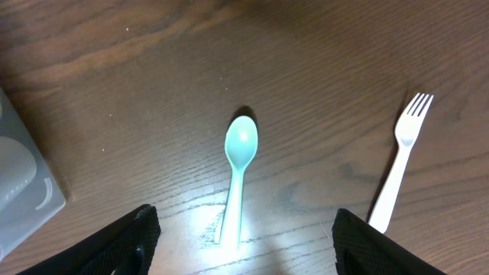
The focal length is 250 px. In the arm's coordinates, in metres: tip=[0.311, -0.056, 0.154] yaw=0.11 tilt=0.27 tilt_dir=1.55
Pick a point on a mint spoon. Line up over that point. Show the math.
Mint spoon: pixel (238, 165)
Where the gripper would land: (237, 146)
Offset right in the picture ≈ 0.001 m
Offset up in the picture ≈ -0.019 m
Picture right, in the arm's axes = (cos(yaw), sin(yaw)) = (cos(0.11), sin(0.11)) = (0.994, 0.110)
Picture up, in the arm's axes = (-sin(yaw), cos(yaw)) = (-0.110, 0.994)
Move = offset right × picture right + offset up × picture up = 0.001 × (0.994, 0.110) + (-0.019) × (-0.110, 0.994) = (0.003, -0.019) m
Goal = tip + move = (0.311, -0.056) + (0.003, -0.019) = (0.314, -0.075) m
Distance to move = √(0.003² + (-0.019)²) = 0.019 m
Lined up already (within 0.02 m)? 0.019 < 0.02, so yes
